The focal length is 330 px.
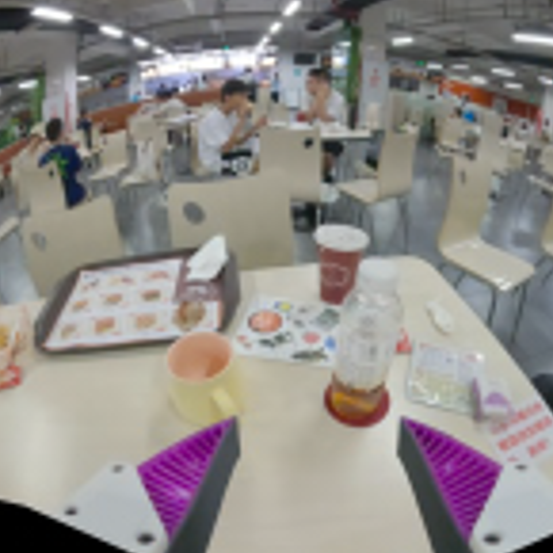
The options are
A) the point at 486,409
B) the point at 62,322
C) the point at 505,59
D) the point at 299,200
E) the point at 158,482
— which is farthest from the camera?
the point at 505,59

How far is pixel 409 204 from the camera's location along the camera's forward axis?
3.383 metres

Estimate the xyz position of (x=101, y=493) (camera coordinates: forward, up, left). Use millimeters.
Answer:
(75, -65, 58)

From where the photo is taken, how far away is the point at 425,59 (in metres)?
6.175

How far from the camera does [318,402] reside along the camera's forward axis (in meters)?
0.416

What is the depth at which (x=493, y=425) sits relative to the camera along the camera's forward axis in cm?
34.8

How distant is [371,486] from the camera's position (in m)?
0.307

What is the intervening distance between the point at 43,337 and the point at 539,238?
3.888 m

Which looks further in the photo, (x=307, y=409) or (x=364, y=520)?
(x=307, y=409)

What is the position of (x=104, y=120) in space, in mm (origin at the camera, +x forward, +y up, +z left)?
(5559, 3210, 3604)

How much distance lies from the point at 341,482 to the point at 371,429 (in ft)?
0.279

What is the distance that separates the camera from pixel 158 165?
2.619 metres

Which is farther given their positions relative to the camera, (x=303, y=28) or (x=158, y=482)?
(x=303, y=28)

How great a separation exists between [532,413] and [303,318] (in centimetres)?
40.9

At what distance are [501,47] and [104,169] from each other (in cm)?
819.5

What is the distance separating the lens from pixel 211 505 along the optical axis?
0.095 metres

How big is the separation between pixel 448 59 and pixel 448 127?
153.14 inches

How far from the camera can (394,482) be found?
0.307 m

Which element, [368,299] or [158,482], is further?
[368,299]

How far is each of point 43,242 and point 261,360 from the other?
0.796 meters

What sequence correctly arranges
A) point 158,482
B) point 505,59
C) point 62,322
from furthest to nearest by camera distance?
point 505,59
point 62,322
point 158,482

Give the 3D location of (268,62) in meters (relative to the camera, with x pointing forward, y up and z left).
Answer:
(6.692, 5.050, 0.353)

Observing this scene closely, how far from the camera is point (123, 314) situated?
57.7cm
